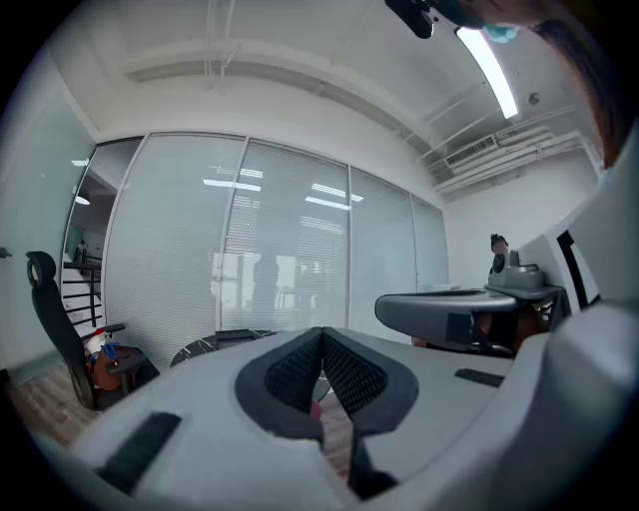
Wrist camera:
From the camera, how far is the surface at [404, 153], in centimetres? 208.6 centimetres
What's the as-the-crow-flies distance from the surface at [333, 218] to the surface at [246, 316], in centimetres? 111.8 centimetres
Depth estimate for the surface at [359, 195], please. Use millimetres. 1540 millimetres
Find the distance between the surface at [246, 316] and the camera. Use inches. 39.2 inches
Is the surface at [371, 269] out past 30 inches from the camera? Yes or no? yes
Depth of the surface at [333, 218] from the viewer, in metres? 1.382 metres
